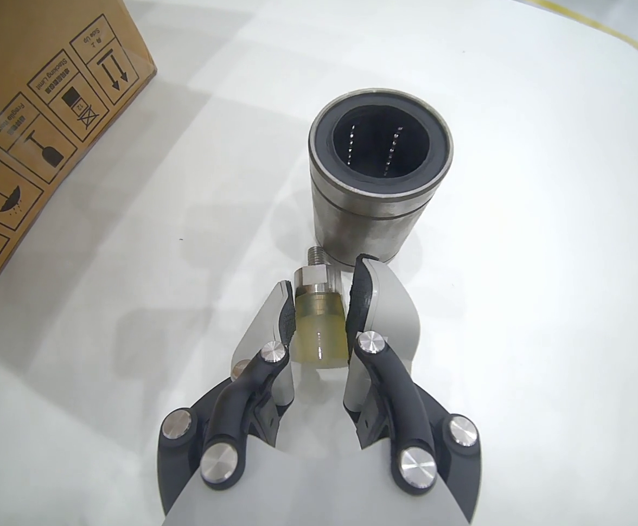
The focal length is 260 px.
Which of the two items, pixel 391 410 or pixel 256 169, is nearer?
pixel 391 410

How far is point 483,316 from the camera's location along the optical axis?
0.462ft

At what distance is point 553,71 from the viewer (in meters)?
0.21

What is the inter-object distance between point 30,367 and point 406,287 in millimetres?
215

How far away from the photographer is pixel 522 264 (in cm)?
15.1

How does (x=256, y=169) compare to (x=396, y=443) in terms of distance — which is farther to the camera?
(x=256, y=169)

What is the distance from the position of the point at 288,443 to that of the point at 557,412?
0.444 ft

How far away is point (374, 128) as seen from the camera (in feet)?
0.38

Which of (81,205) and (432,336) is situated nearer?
(432,336)

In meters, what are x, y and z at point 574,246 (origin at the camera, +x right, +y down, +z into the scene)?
(0.156, -0.009, 0.154)

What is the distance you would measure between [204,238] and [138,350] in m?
0.07

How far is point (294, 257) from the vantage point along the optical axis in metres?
0.15

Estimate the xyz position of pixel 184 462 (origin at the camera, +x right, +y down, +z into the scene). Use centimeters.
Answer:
(-3.3, 5.0, 6.3)

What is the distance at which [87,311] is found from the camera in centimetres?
14.8

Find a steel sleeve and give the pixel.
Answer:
(381, 173)

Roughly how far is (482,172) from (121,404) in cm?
25.0

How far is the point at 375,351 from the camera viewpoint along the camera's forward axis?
76 millimetres

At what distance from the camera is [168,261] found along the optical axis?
15.7cm
